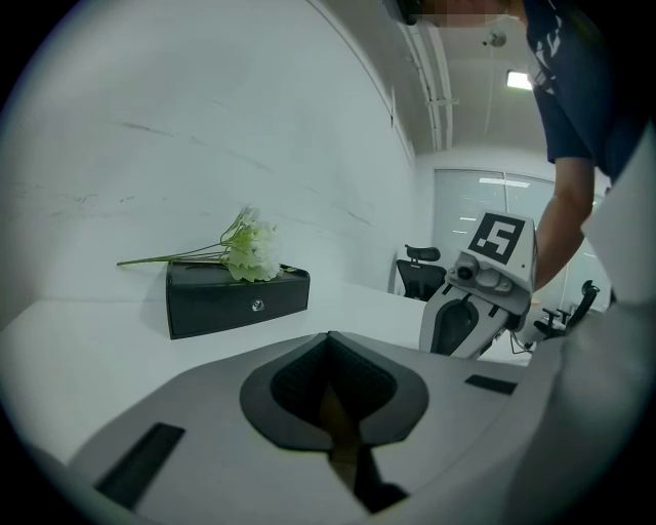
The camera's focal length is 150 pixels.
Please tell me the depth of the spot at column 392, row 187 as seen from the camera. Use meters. The depth is 1.097 m.
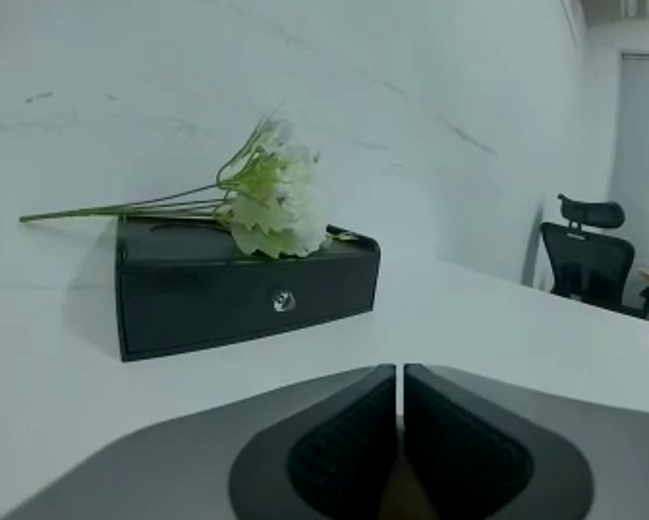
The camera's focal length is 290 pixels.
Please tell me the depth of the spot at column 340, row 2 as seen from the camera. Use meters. The depth is 0.321 m.
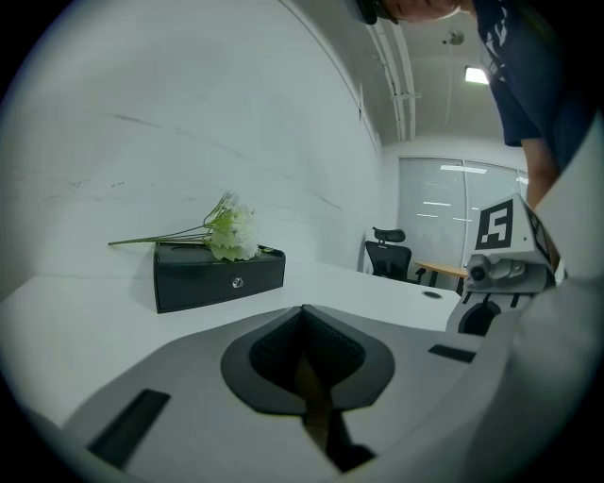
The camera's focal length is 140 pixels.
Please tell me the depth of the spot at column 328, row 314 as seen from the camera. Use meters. The depth is 0.090 m.
